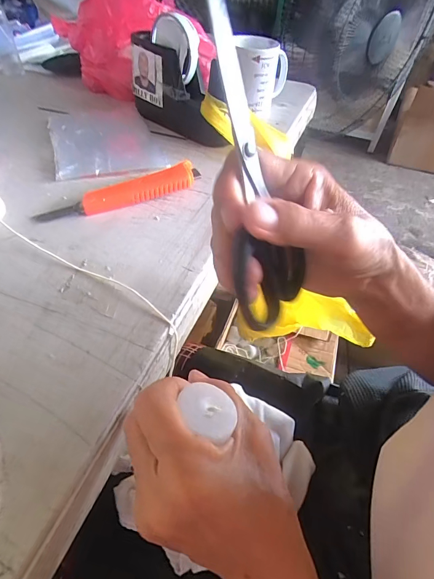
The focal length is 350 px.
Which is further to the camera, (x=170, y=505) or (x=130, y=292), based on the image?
(x=130, y=292)

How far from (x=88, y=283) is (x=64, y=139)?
0.284 meters

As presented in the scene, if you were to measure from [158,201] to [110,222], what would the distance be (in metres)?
0.061

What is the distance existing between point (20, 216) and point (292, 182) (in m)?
0.298

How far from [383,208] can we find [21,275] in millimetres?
1671

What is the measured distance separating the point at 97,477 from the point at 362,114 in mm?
1199

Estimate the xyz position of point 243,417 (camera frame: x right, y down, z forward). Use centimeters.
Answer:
(1.4, 7.1, 19.2)

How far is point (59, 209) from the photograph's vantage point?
1.206 feet

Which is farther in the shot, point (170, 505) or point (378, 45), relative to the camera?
point (378, 45)

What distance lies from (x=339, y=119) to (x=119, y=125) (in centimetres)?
81.4

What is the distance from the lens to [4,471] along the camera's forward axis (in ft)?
0.662

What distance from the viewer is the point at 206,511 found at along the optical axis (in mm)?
155

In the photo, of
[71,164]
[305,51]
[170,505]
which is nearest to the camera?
[170,505]

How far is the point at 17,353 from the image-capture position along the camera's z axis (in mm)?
251

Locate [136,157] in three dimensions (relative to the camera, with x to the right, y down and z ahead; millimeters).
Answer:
(-103, -170, 446)

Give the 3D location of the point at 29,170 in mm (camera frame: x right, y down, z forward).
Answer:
(-230, -146, 424)

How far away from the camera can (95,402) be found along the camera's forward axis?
0.233 m

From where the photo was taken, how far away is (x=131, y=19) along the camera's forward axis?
0.590 metres

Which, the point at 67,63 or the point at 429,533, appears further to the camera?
the point at 67,63

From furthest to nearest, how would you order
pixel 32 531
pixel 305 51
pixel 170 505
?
pixel 305 51
pixel 32 531
pixel 170 505

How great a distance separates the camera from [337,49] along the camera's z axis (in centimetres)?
95.6

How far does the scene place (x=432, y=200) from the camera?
1.744 metres

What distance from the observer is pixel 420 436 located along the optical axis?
250 millimetres
